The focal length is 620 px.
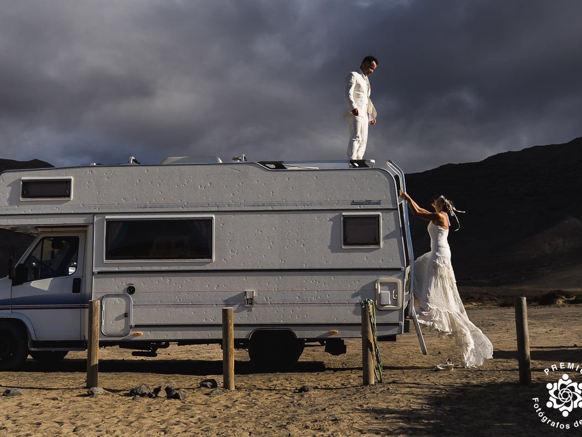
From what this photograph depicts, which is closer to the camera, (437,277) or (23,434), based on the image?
(23,434)

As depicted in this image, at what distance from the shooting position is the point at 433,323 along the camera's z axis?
9.15 meters

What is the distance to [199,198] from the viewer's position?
9.57 meters

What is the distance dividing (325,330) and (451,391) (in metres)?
2.33

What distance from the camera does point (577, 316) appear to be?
20.7 m

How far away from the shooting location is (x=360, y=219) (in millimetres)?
9419

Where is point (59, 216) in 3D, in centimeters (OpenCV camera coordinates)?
(-364, -4, 958)

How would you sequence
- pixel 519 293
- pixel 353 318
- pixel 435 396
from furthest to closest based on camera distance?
1. pixel 519 293
2. pixel 353 318
3. pixel 435 396

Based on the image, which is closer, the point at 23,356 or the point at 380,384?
the point at 380,384

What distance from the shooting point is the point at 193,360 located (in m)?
11.9

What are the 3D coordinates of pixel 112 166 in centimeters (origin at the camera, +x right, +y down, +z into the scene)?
(-282, -81, 967)

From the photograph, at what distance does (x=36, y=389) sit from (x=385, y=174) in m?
5.87

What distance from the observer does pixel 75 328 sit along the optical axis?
9.59m

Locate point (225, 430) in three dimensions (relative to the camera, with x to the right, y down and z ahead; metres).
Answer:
(-0.67, 2.16, 6.26)

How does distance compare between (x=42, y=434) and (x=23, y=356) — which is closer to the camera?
(x=42, y=434)

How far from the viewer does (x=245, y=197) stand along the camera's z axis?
9559 mm

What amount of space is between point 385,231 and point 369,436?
401 centimetres

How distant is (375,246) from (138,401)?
160 inches

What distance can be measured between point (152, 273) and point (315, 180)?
2899 millimetres

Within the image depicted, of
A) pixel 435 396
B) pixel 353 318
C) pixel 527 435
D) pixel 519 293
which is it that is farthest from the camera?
pixel 519 293

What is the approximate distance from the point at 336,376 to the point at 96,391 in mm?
3502

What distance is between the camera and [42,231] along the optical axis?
9881 mm

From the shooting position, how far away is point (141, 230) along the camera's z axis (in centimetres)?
952
